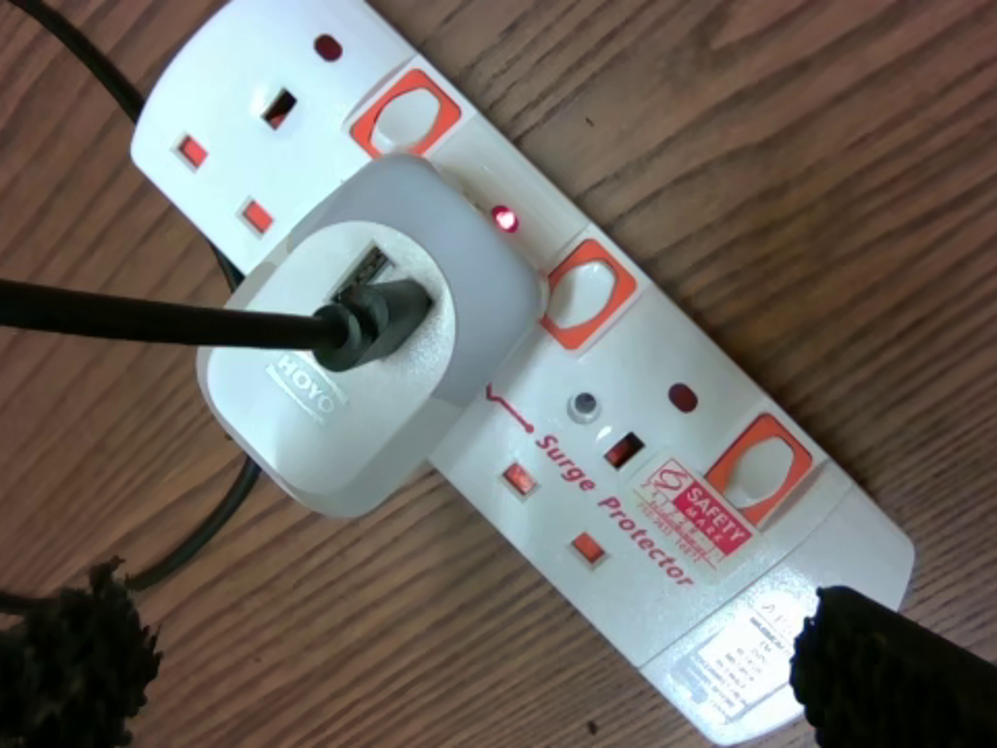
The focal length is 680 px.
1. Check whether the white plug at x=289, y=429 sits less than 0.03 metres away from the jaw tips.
nope
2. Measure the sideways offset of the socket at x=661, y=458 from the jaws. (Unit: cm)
Close to 3.7 centimetres right.
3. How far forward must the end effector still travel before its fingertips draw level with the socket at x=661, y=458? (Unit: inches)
2.1 inches more.
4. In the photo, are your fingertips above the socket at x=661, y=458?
Nope.
